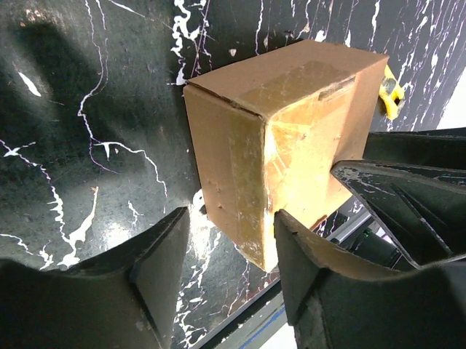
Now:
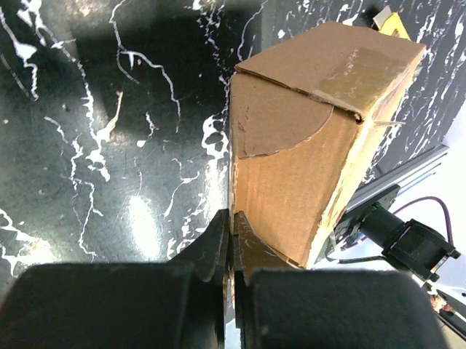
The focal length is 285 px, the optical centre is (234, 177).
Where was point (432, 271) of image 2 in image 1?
hidden
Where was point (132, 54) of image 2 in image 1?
[107, 144]
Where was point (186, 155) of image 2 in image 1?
hidden
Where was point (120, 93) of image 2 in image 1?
[96, 188]
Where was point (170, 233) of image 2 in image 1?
hidden
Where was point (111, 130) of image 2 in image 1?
[87, 228]
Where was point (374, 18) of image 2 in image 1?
hidden
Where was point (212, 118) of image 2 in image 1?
[202, 190]
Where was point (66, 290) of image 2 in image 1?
on the gripper
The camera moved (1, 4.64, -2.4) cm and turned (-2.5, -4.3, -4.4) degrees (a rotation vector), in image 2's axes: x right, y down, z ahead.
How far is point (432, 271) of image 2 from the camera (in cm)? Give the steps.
Same point in image 1: hidden, so can't triangulate
Depth ≈ 42.9 cm
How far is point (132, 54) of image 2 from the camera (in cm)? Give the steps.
Same point in image 1: (107, 144)
Lens distortion: small
Corrected for the turn = (107, 144) rotated by (2.5, 4.3, 4.4) degrees = (134, 124)
Shift in y = 124 − 54 = 70 px
Pixels from centre = 124 − 177 = -53 px
Depth = (focal length × move down − pixels from centre × move ahead) ÷ shift = (285 × 4.64 − (-53) × (-2.4)) ÷ 70 = (1322.4 − 127.2) ÷ 70 = 1195.2 ÷ 70 = 17.1 cm
